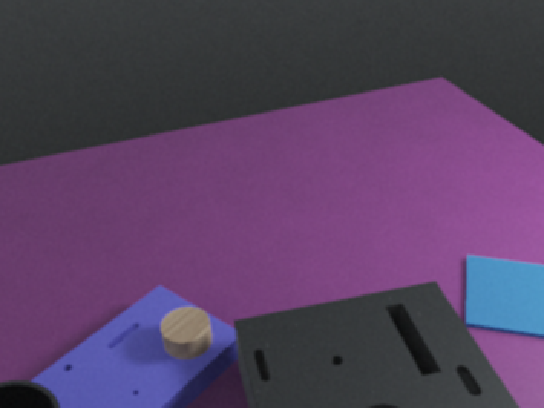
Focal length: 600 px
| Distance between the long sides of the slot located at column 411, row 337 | 1.5 centimeters |
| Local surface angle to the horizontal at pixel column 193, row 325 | 0 degrees |
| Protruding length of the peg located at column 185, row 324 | 1.9 centimeters |
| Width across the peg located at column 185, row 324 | 3.8 centimeters |
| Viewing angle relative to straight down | 55 degrees |
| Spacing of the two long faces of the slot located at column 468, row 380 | 0.9 centimeters |
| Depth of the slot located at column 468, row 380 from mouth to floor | 0.6 centimeters |
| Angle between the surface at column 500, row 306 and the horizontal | 0 degrees |
